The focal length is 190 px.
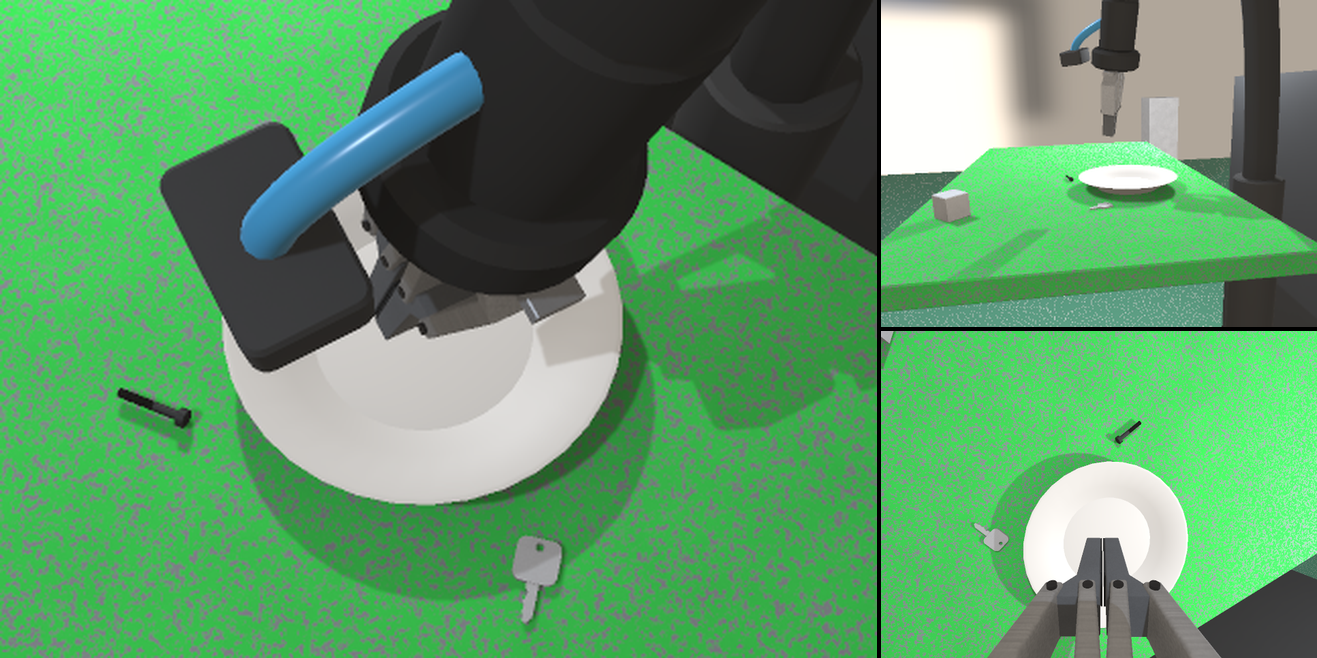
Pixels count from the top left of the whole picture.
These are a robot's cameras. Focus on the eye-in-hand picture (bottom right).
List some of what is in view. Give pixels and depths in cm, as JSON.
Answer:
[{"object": "plate", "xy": [1106, 514], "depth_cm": 23.8}, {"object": "key", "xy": [994, 537], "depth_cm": 21.5}, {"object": "bolt", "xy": [1126, 433], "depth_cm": 23.2}]

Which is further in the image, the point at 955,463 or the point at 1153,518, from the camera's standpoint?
the point at 1153,518

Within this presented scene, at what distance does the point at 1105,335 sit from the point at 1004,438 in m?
0.167

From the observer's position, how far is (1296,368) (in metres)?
0.283

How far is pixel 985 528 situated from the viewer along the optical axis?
216mm

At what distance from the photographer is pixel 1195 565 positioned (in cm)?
27.3

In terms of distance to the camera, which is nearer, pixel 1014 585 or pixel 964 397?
pixel 964 397

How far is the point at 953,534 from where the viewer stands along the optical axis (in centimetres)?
20.9

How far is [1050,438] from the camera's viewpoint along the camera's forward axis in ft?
0.729

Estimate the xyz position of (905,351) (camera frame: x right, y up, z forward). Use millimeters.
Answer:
(-189, 140, 190)

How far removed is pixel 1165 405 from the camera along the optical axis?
0.247m

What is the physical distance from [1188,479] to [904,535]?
1.092ft

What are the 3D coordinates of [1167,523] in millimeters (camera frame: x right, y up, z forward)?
(86, -36, 244)

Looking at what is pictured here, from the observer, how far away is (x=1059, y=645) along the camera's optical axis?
0.793 feet

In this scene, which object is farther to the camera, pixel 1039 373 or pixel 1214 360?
pixel 1214 360

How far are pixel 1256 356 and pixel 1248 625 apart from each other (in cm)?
68.6

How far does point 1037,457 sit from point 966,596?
6.84 inches

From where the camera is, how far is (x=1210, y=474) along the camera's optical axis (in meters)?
0.267
